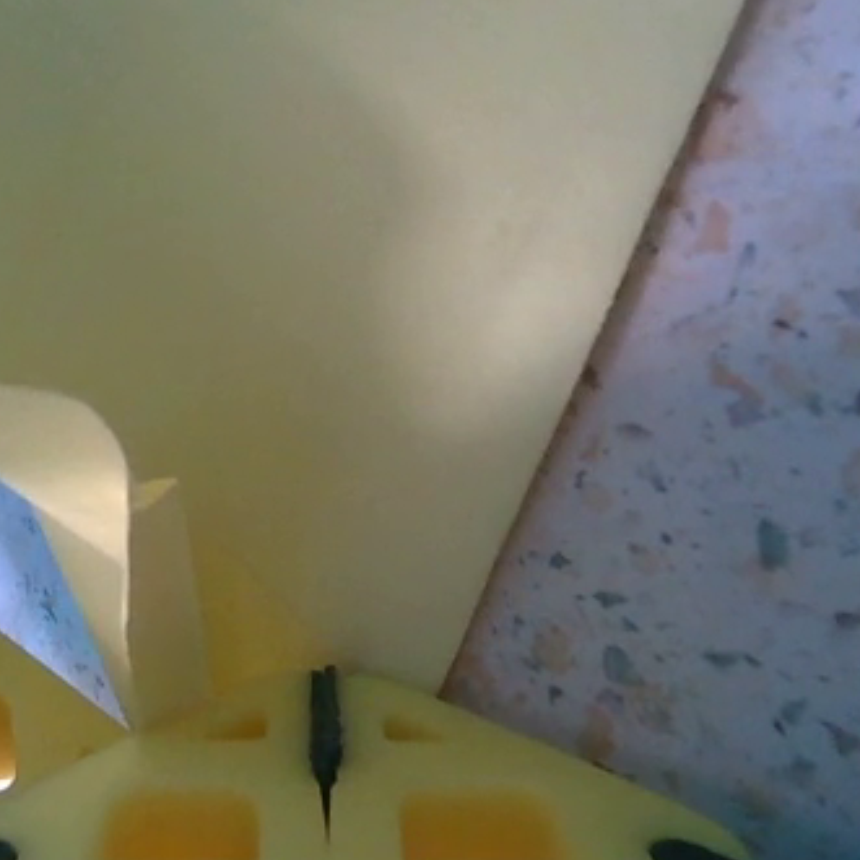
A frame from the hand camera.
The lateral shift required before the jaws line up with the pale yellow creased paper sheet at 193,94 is 1.4cm to the left.
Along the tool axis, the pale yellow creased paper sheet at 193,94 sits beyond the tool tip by 3.4cm.
